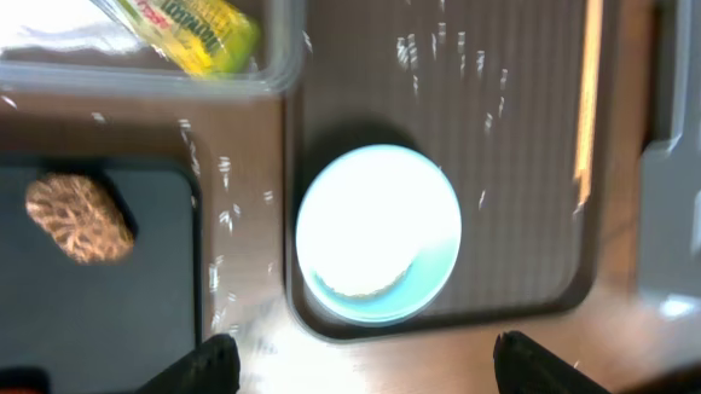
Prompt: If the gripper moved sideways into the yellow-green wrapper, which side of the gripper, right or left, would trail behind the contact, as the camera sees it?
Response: right

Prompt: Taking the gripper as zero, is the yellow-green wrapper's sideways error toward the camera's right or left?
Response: left

